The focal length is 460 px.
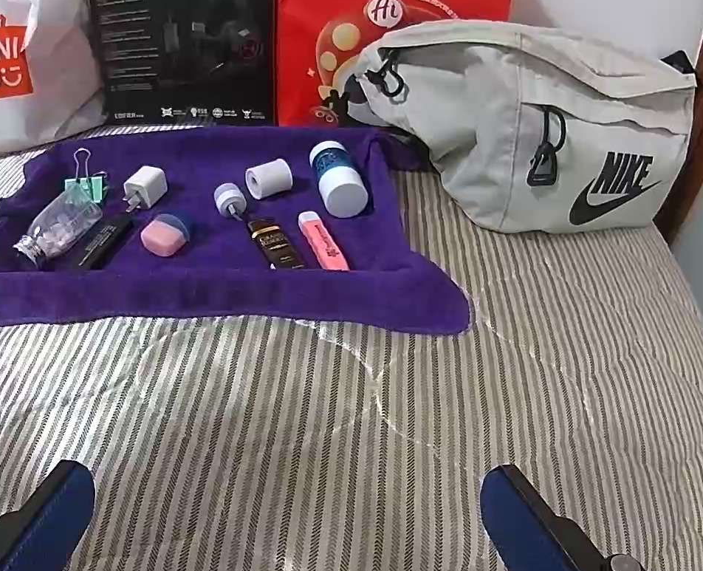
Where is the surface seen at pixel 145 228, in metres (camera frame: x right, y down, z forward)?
(-0.158, -0.047, 0.327)

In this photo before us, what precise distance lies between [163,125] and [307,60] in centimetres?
19.9

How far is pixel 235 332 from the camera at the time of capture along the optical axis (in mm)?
290

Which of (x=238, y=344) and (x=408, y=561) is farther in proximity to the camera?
(x=238, y=344)

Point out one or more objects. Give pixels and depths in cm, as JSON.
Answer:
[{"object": "grey Nike pouch", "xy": [539, 127], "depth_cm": 32.7}, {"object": "purple towel", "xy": [205, 296], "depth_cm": 28.2}]

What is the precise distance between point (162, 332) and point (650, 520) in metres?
0.354

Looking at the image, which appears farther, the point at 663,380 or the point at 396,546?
the point at 663,380

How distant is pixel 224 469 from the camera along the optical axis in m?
0.223

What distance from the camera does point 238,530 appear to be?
200mm

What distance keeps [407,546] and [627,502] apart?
0.155 meters

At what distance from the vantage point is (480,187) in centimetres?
37.3

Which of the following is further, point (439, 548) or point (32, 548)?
point (439, 548)

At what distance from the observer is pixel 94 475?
0.205 meters

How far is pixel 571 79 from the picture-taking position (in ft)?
1.081

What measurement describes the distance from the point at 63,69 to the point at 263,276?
1.254 feet

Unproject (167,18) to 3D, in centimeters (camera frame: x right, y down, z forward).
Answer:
(-18.4, -29.5, 39.9)

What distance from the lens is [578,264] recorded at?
38.9 centimetres

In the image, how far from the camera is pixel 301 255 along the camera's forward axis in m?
0.342
